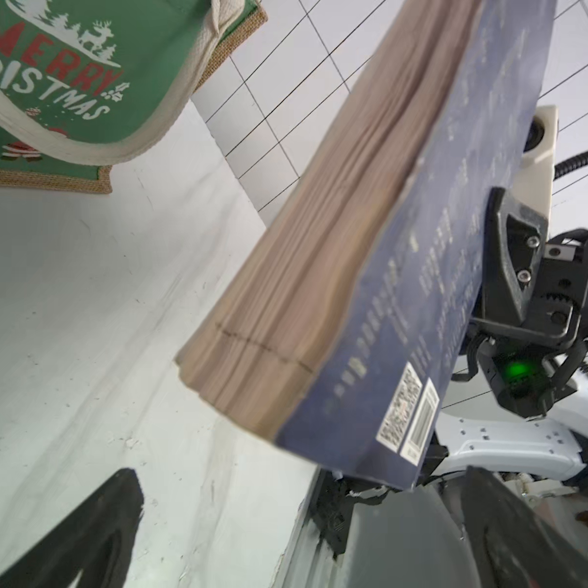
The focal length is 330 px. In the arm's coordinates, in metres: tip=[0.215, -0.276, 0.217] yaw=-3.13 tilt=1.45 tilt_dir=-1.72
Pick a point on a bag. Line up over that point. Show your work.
Bag: pixel (109, 80)
Spot straight below the gripper: (294, 482)
Offset right in the picture ~ -0.130 m
Offset up in the picture ~ 0.215 m
Picture right, in the arm's axes = (cos(yaw), sin(yaw)) = (cos(-3.13), sin(-3.13)) = (-1.000, -0.012)
Picture up, in the arm's axes = (-sin(yaw), cos(yaw)) = (0.012, -1.000)
Move = offset right * picture right + offset up * picture up = -0.130 * (-1.000, -0.012) + 0.215 * (0.012, -1.000) = (0.133, -0.213) m
Target = tip + move = (0.215, -0.276) + (0.133, -0.213) = (0.348, -0.489) m
Length of the move = sqrt(0.133**2 + (-0.213)**2) = 0.251 m
Lined up before the move (within 0.02 m)? 0.251 >= 0.02, so no
